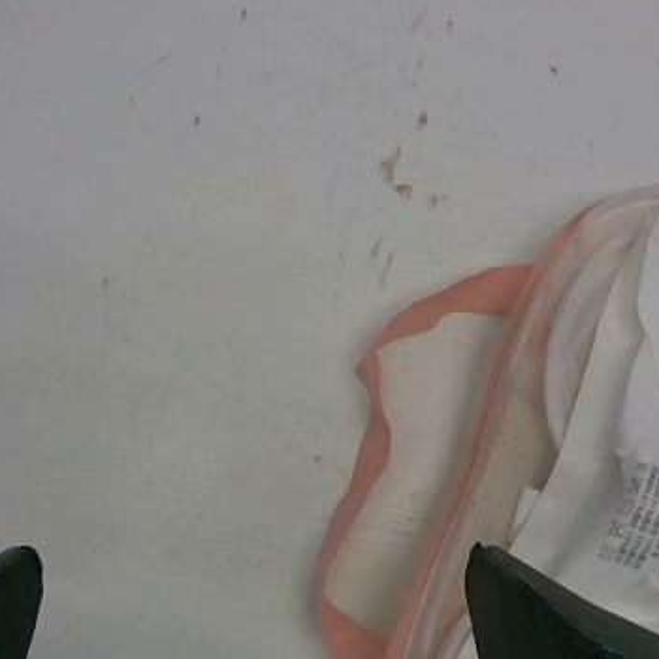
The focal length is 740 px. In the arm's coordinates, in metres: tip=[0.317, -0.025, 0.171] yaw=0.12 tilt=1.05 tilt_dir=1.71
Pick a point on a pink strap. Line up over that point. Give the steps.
Pink strap: pixel (494, 290)
Spot straight below the gripper: (287, 579)
Offset right in the image ≈ 0.091 m
Offset up in the image ≈ 0.125 m
Image right, in the arm's axes = (cos(yaw), sin(yaw)) = (cos(0.12), sin(0.12)) = (0.993, 0.120)
Image up, in the arm's axes = (-sin(yaw), cos(yaw)) = (-0.120, 0.993)
Move = offset right × image right + offset up × image up = 0.091 × (0.993, 0.120) + 0.125 × (-0.120, 0.993) = (0.075, 0.135) m
New position = tip + move = (0.317, -0.025) + (0.075, 0.135) = (0.392, 0.110) m
Distance to move = √(0.075² + 0.135²) = 0.154 m
Already lined up (within 0.02 m)? 0.154 ≥ 0.02, so no
